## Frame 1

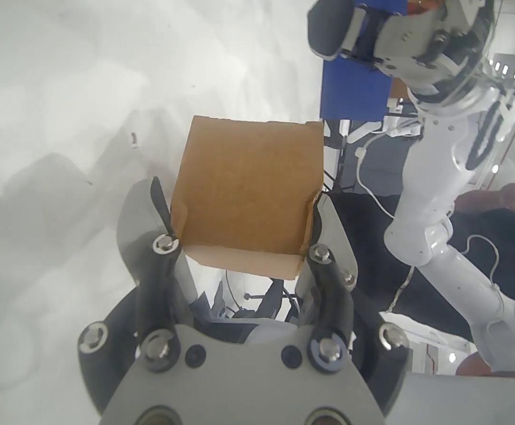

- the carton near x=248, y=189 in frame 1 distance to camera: 12.2 centimeters
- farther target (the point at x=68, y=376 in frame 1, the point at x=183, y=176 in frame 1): the point at x=68, y=376 in frame 1
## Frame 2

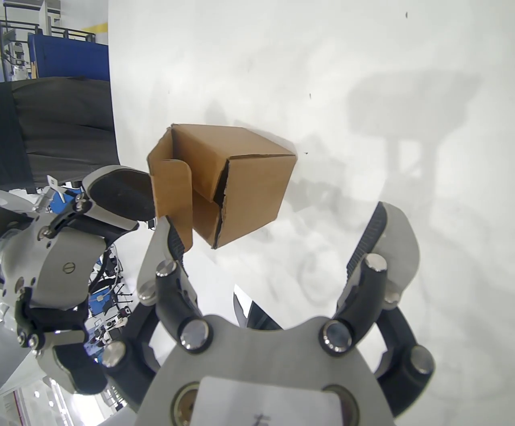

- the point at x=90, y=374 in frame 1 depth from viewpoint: 6.1 centimeters
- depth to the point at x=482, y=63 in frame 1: 19.8 centimeters
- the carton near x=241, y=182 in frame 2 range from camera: 13.7 centimeters
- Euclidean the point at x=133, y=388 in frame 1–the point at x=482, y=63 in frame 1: 34.1 centimeters
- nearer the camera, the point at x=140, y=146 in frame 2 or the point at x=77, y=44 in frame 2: the point at x=140, y=146 in frame 2
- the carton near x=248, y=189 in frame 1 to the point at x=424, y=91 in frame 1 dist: 23.7 centimeters
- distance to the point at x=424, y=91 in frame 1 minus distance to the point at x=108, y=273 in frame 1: 6.1 centimeters
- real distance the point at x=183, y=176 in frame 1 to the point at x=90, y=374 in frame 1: 9.1 centimeters
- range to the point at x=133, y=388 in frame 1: 5.3 centimeters
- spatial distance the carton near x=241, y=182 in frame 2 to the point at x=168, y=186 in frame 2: 4.9 centimeters
